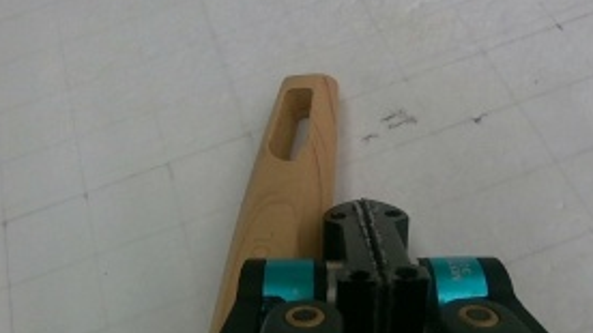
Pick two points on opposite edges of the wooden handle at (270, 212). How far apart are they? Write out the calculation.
True size ≈ 1.7 cm
Edge pixels: (242, 206), (321, 225)
Size in pixels = √((321 - 242)² + (225 - 206)²) = 81 px
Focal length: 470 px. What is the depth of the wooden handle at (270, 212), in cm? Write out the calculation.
Depth = focal length × true size / size in pixels = 470 × 1.7 / 81 = 9.9 cm
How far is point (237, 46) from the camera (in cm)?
14.3
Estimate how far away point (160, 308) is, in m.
0.114
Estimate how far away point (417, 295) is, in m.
0.072
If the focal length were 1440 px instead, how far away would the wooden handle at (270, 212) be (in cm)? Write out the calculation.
Depth = focal length × true size / size in pixels = 1440 × 1.7 / 81 = 30.2 cm
